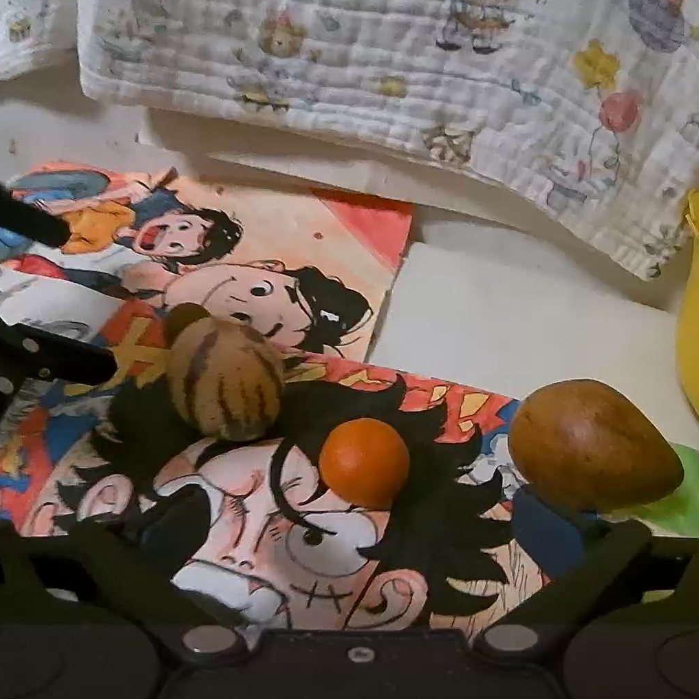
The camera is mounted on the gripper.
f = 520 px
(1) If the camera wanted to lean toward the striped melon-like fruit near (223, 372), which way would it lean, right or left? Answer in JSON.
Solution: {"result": "left"}
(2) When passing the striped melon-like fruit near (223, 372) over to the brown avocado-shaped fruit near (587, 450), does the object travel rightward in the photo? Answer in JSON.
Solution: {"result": "yes"}
